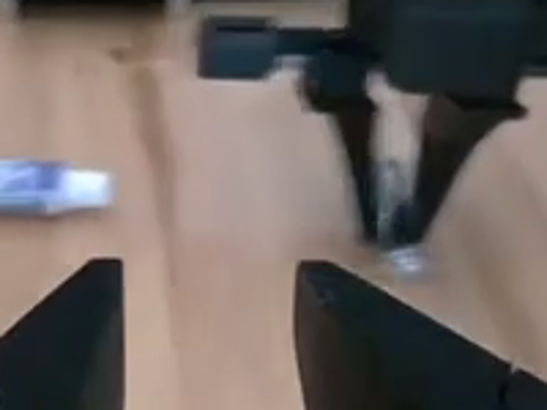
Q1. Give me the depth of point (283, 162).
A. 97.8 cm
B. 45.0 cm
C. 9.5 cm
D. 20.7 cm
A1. B. 45.0 cm

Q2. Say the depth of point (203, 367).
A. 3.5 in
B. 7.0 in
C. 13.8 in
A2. C. 13.8 in

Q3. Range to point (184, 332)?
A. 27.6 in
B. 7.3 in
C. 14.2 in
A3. C. 14.2 in

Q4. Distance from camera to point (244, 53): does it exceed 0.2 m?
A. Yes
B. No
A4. A. Yes

